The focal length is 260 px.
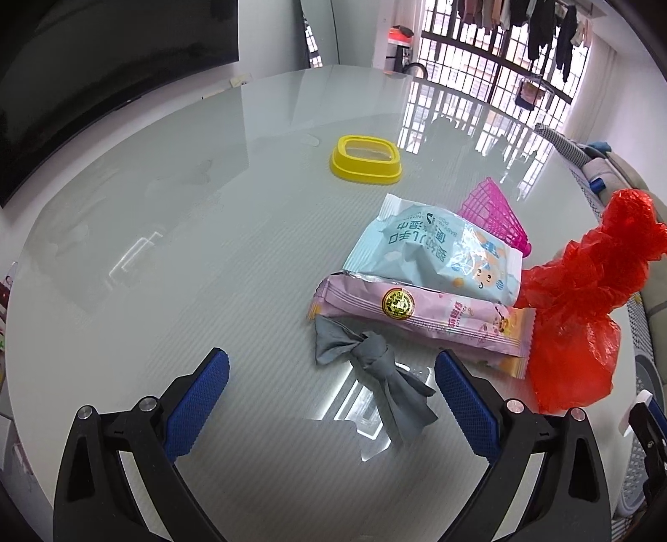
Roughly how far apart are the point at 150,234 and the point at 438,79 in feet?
13.255

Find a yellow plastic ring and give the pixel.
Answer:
(365, 159)

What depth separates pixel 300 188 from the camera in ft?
0.713

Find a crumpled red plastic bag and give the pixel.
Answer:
[585, 303]

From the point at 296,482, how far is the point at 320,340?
0.076m

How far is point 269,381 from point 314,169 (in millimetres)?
196

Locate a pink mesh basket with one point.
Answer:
[497, 218]

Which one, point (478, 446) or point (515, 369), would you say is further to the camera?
point (515, 369)

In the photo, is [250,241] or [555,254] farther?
[555,254]

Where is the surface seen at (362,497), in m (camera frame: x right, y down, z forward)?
(0.014, 0.108, 0.088)

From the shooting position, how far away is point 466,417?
74 millimetres

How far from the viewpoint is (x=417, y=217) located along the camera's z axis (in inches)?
5.77

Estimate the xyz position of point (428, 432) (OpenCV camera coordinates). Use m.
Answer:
(0.050, 0.084, 0.109)

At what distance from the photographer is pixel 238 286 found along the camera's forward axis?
15.4 centimetres

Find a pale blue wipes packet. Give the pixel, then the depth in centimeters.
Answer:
(438, 253), 13.0 centimeters

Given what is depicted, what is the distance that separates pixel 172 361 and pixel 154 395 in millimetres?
24

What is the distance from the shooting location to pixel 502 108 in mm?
2517

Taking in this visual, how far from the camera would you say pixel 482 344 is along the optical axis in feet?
0.365

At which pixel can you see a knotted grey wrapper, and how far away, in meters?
(370,357), 0.118 meters

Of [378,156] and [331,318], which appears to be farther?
[378,156]

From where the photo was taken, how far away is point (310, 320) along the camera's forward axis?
0.474 ft

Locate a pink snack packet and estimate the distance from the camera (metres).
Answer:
(425, 319), 0.114 metres

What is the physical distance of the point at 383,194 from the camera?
222 millimetres
